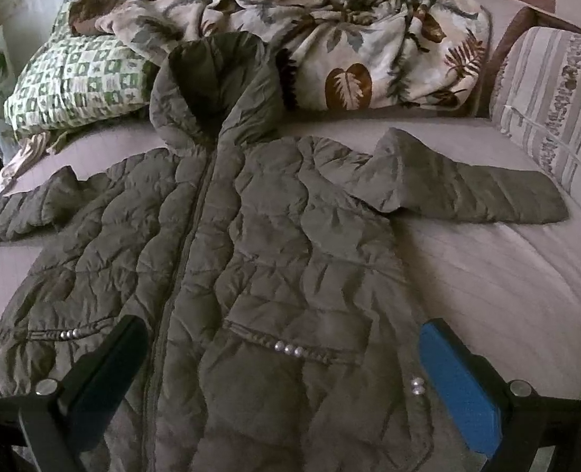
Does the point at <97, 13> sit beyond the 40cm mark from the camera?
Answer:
yep
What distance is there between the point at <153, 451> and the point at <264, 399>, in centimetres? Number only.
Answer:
11.2
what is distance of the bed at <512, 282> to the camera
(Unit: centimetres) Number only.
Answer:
36.0
